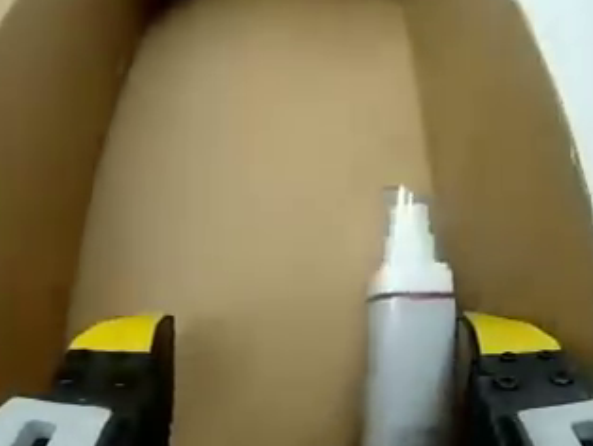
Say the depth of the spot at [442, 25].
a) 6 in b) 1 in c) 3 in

a)

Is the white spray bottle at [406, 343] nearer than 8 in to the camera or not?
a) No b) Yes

b)

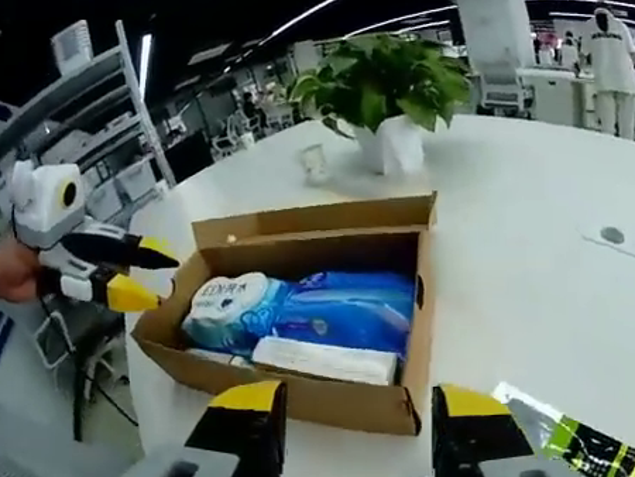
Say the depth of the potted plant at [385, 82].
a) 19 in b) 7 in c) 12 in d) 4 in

a)

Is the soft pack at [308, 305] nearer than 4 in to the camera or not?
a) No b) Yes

a)

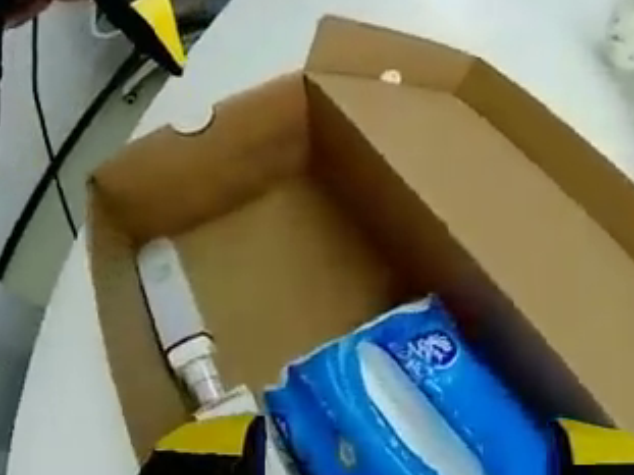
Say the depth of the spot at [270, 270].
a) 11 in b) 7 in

a)

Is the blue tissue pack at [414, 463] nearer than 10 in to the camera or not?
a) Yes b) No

a)

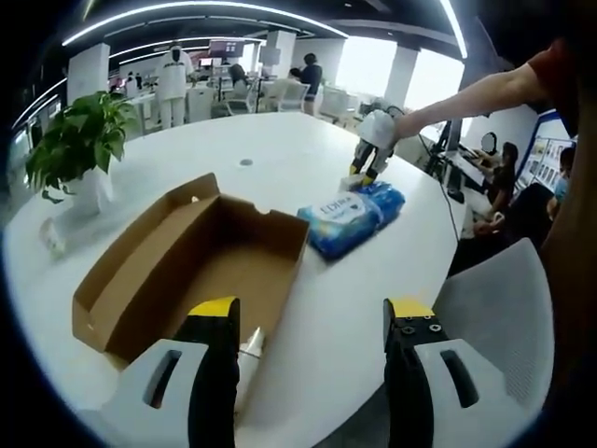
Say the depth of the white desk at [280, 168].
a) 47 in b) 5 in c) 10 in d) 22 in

d)

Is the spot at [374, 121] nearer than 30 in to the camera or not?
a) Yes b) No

a)

